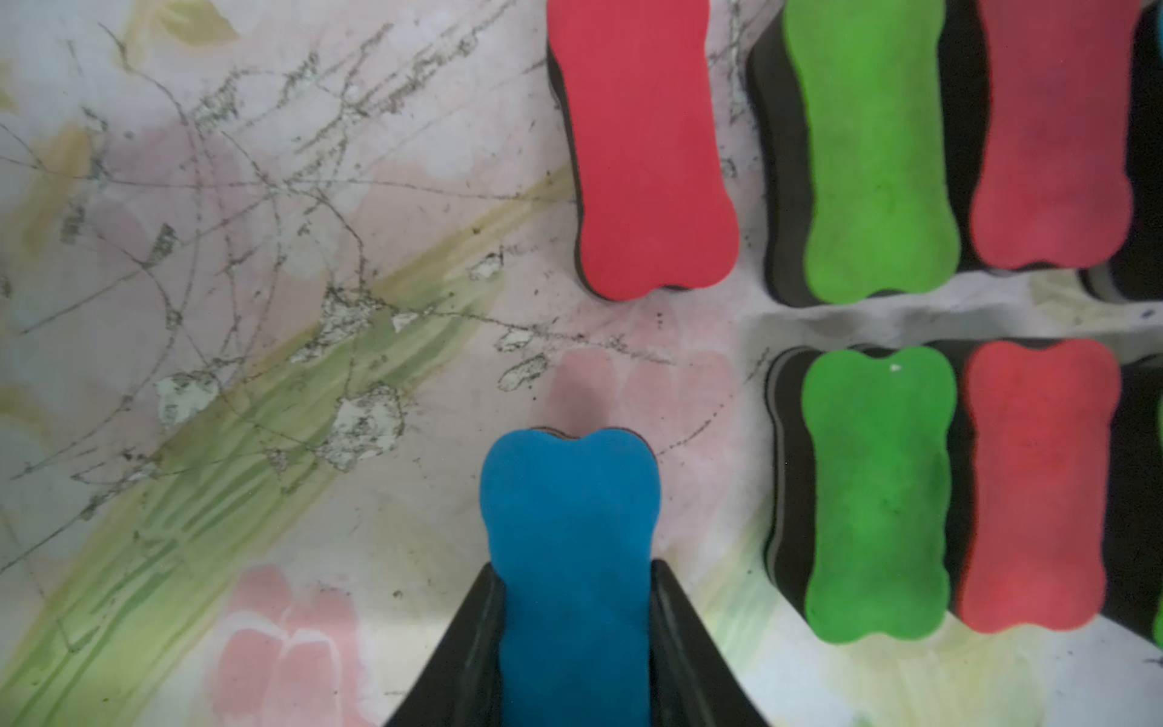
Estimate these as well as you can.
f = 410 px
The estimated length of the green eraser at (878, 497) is 7 cm.
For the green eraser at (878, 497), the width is 4 cm.
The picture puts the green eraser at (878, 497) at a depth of 10 cm.
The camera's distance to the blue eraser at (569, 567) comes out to 8 cm.
